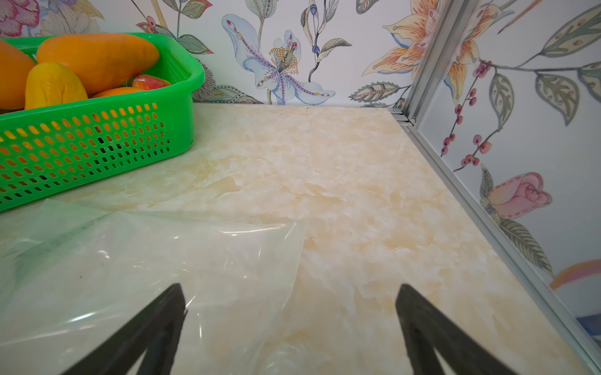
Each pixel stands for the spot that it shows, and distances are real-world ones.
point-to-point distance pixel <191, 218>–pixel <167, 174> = 7.9 centimetres.
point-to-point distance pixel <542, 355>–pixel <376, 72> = 42.9 centimetres.
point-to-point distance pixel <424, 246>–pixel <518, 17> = 32.4 centimetres.
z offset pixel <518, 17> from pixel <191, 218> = 6.1 centimetres.
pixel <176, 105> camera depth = 23.5 centimetres.
